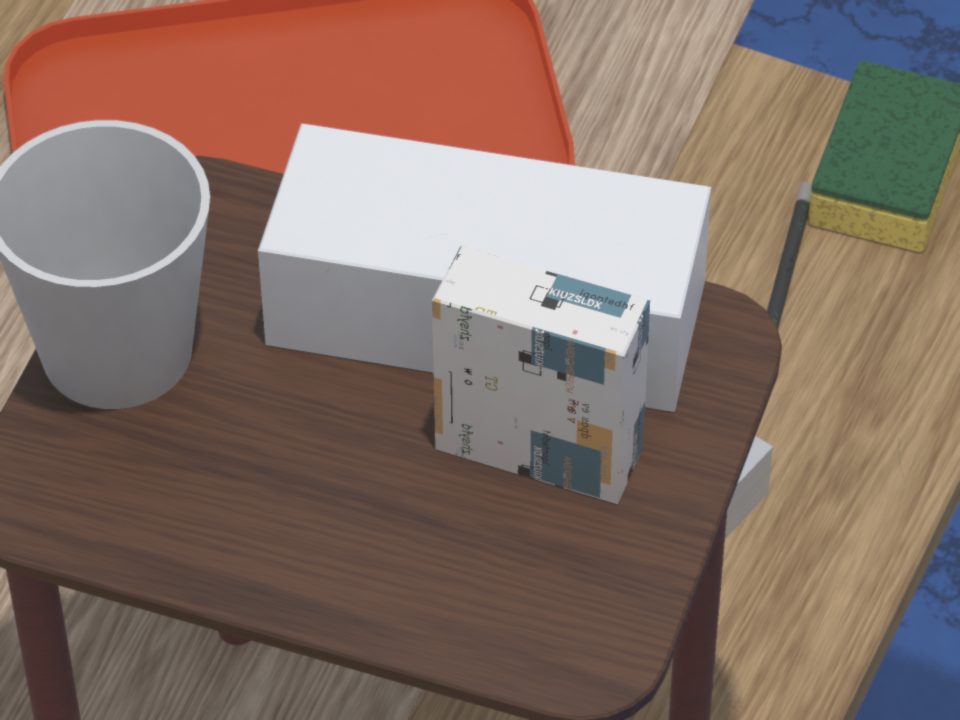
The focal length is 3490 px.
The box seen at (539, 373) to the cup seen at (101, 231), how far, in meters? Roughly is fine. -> 0.2
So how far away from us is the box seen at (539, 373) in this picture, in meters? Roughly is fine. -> 1.2
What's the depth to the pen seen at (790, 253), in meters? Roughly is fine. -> 1.7
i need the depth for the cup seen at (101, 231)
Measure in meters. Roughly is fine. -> 1.3
